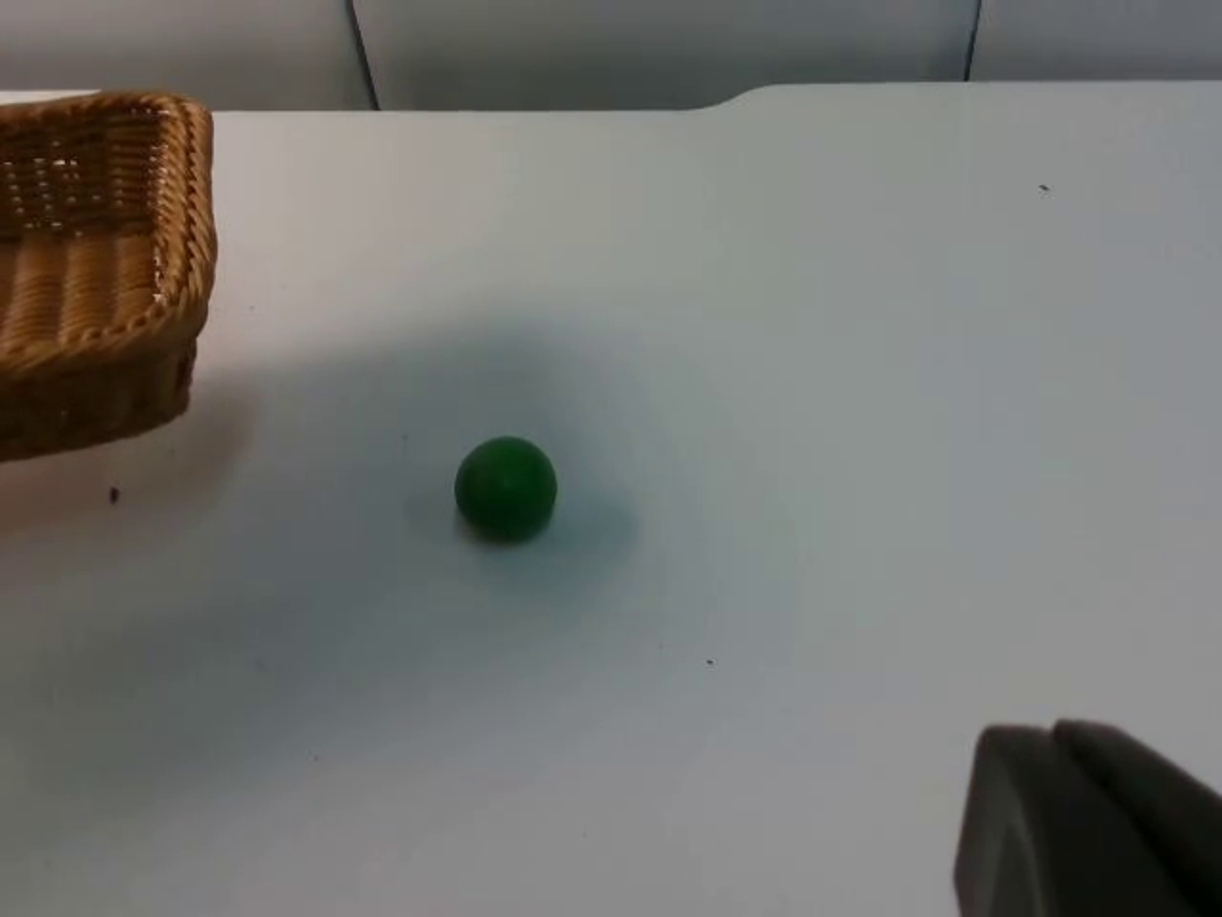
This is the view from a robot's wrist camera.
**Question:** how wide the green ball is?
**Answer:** around 43 millimetres

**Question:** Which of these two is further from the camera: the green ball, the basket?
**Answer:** the basket

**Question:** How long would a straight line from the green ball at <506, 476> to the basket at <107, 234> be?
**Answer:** around 245 millimetres

